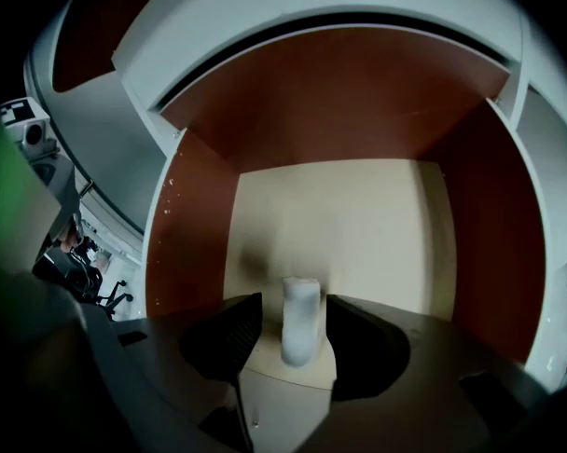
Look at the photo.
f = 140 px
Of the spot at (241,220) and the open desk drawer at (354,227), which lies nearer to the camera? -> The open desk drawer at (354,227)
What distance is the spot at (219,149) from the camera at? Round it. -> ~7 in
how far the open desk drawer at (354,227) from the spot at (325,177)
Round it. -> ~3 in
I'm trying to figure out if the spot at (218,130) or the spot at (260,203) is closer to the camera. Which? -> The spot at (218,130)
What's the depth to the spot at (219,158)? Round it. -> ~7 in
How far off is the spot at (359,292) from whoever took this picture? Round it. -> ~5 in
